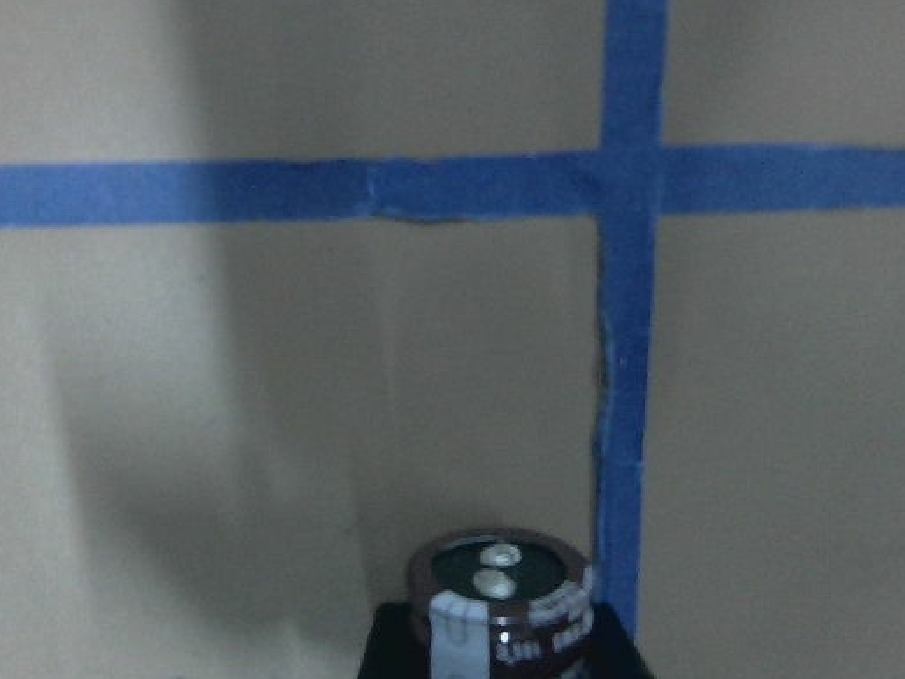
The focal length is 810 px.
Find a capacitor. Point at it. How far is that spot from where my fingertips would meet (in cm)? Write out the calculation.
Where the fingertips would meet: pixel (491, 652), depth ≈ 16.0 cm
Capacitor: pixel (499, 595), depth ≈ 13.2 cm
Ahead = object depth - fingertip depth = 13.2 - 16.0 = -2.8 cm
Right of the fingertips ≈ -0.1 cm
Down from the fingertips ≈ -2.0 cm
Distance = √(ahead² + right² + down²) = √((-2.8)² + (-0.1)² + (-2.0)²) = 3.4 cm
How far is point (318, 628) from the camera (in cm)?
15.7
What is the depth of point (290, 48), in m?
0.129
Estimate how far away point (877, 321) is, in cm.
14.7
